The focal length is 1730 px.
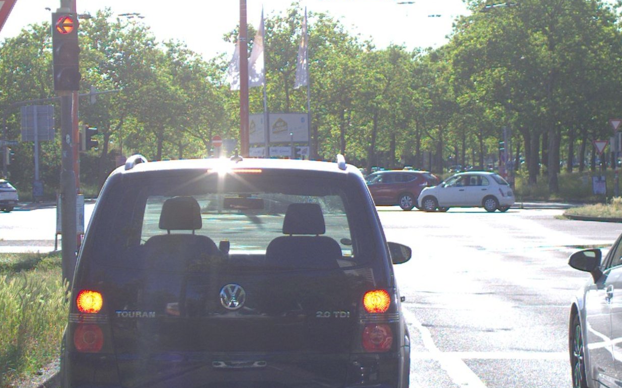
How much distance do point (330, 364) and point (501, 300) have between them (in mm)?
14421

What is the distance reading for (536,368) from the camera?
14.1 m

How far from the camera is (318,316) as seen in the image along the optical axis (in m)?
7.95

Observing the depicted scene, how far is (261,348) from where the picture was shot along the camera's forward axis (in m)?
7.99

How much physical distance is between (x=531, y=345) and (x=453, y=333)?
1415 mm

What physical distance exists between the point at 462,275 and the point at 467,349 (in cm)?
1328

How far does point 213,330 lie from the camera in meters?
8.00

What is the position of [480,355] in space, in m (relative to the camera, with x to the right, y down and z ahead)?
(1.47, 1.40, 15.15)

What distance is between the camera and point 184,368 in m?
8.01

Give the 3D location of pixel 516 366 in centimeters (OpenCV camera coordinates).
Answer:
(169, 141, 1426)

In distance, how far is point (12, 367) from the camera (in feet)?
40.6

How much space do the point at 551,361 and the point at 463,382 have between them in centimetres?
186

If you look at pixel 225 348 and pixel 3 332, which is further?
pixel 3 332

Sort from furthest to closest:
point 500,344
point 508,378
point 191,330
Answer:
point 500,344 > point 508,378 > point 191,330

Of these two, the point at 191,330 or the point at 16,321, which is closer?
the point at 191,330

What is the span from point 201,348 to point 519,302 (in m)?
14.6

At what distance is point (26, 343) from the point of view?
13263 mm

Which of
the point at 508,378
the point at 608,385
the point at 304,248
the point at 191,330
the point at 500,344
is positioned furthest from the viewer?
the point at 500,344

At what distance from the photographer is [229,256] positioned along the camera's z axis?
9864mm

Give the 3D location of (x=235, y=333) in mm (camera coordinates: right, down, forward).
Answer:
(-353, 644, 8052)

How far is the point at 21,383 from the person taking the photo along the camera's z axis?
445 inches

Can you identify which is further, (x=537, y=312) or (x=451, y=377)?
(x=537, y=312)

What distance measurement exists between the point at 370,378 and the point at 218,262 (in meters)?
2.02
